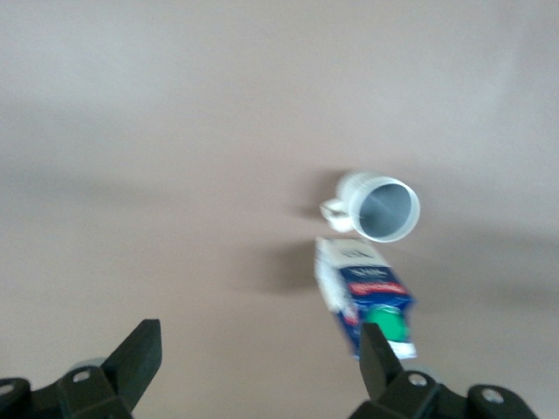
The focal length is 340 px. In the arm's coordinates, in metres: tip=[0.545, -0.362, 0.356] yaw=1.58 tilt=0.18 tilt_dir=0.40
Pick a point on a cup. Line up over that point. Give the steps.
Cup: at (373, 204)
Going straight down, the gripper lands at: (259, 195)
Gap right in the image ≈ 0.176 m
Gap up in the image ≈ -0.020 m
Image right, in the arm's axes = (cos(yaw), sin(yaw)) = (cos(1.58), sin(1.58)) = (-0.009, 1.000)
Image up, in the arm's axes = (-sin(yaw), cos(yaw)) = (-1.000, -0.009)
Move = gap right * image right + gap up * image up = 0.176 * (-0.009, 1.000) + (-0.020) * (-1.000, -0.009) = (0.018, 0.176) m
New position = tip + move = (0.545, -0.362) + (0.018, 0.176) = (0.563, -0.186) m
Distance to move = sqrt(0.018^2 + 0.176^2) = 0.177 m
Lined up to begin with (within 0.02 m)? 0.177 >= 0.02, so no
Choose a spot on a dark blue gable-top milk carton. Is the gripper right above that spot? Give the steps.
Dark blue gable-top milk carton: at (362, 290)
Going straight down, the gripper lands at: (259, 195)
Gap right in the image ≈ 0.113 m
Gap up in the image ≈ -0.080 m
Image right, in the arm's axes = (cos(yaw), sin(yaw)) = (cos(1.58), sin(1.58)) = (-0.009, 1.000)
Image up, in the arm's axes = (-sin(yaw), cos(yaw)) = (-1.000, -0.009)
Move = gap right * image right + gap up * image up = 0.113 * (-0.009, 1.000) + (-0.080) * (-1.000, -0.009) = (0.079, 0.114) m
New position = tip + move = (0.545, -0.362) + (0.079, 0.114) = (0.624, -0.248) m
Distance to move = sqrt(0.079^2 + 0.114^2) = 0.139 m
Lined up (within 0.02 m)? 0.139 >= 0.02, so no
